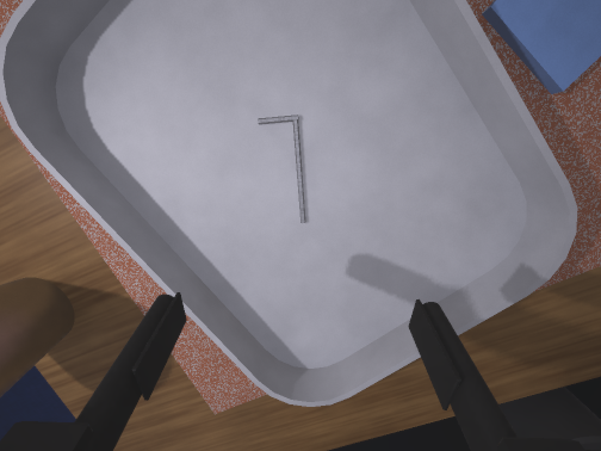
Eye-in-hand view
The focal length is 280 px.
How far back from the lens is the hex key at pixel (297, 155)?
=> Approximately 7.8 inches.
Which of pixel (336, 59) and pixel (314, 276) is the camera farther from?
=> Pixel (314, 276).
Please report the distance between the lens and the tray at pixel (218, 185).
=> Approximately 8.2 inches.
How far into the scene is the tile at pixel (574, 7), counting from the camera?
=> Approximately 6.7 inches.
Pixel (528, 29): less than 4 inches from camera? Reply YES or NO.
=> NO.
Tell me the distance from the camera to pixel (316, 2).
=> Approximately 7.0 inches.
Distance of pixel (236, 190) from the lens?
=> Approximately 8.2 inches.
I'd like the distance from the camera to pixel (584, 62).
=> Approximately 6.9 inches.
